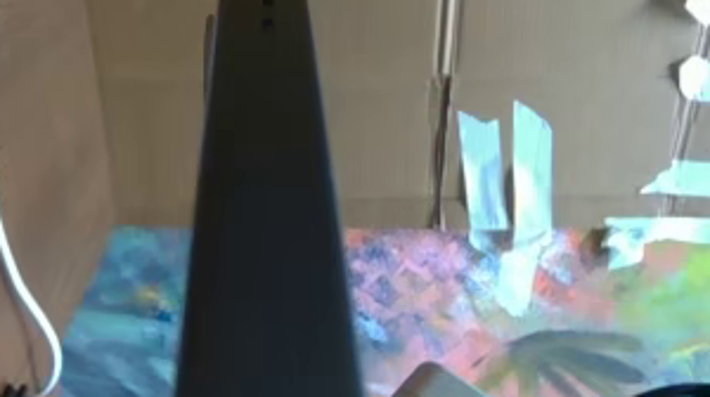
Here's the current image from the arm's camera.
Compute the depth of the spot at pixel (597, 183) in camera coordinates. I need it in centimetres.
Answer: 105.8 cm.
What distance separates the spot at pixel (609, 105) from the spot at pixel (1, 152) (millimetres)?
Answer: That's roughly 732 mm.
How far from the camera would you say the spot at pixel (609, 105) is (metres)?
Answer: Maybe 1.013 m.
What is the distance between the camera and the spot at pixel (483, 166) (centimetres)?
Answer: 103.0 cm or so.
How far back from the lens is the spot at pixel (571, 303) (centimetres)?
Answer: 115.2 cm or so.
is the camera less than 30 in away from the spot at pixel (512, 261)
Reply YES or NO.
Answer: NO
